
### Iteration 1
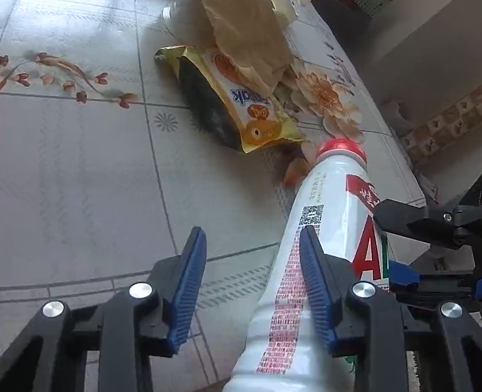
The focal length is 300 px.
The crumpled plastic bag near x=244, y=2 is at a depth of 19 centimeters.
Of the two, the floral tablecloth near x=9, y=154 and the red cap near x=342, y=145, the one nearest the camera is the floral tablecloth.
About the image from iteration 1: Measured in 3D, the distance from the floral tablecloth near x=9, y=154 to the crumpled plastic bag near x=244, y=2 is 19 centimeters.
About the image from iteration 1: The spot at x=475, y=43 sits 112 centimeters from the camera.

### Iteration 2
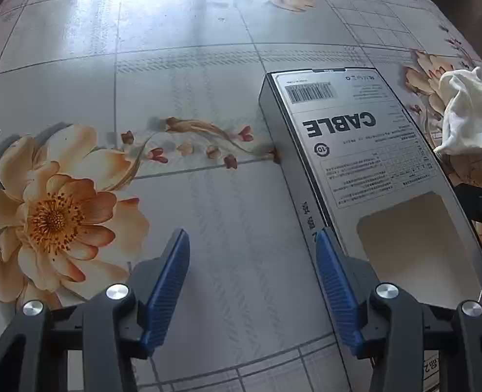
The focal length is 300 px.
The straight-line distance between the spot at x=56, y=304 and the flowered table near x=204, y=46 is 19 centimeters.
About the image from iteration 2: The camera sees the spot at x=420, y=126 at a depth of 20 centimeters.
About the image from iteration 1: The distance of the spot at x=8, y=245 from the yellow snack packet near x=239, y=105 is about 15 centimeters.
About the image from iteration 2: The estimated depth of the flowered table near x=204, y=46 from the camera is 19 centimeters.
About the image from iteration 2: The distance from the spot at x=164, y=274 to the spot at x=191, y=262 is 4 centimeters.
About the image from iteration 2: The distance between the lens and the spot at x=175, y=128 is 16 centimeters.
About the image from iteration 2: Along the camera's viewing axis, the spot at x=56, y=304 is 11 centimeters out.
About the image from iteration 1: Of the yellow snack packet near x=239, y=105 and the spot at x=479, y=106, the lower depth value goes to the yellow snack packet near x=239, y=105.
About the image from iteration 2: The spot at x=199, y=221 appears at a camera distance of 14 centimeters.
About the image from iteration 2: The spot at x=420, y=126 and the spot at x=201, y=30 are 19 centimeters apart.
